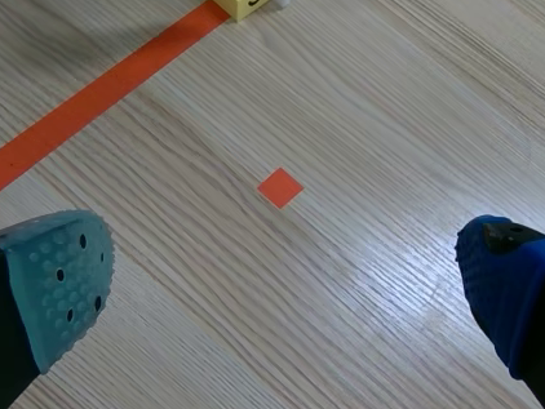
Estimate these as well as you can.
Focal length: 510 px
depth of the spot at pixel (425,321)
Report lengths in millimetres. Around 276 millimetres.
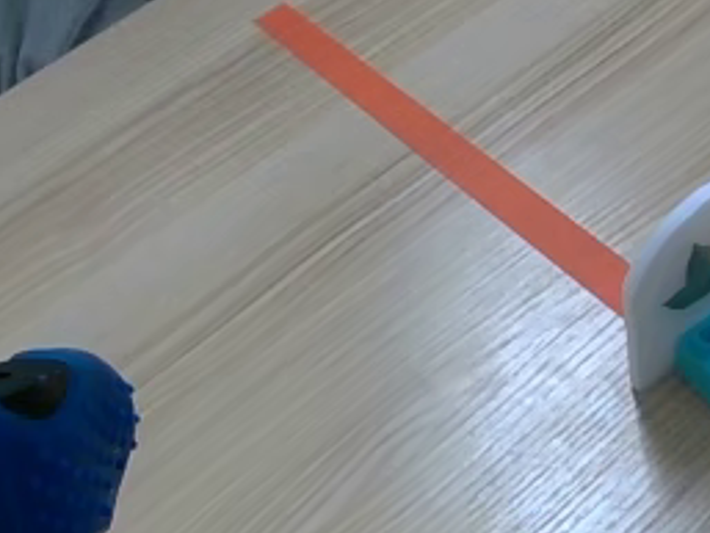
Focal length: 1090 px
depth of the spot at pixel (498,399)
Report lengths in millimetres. Around 393 millimetres.
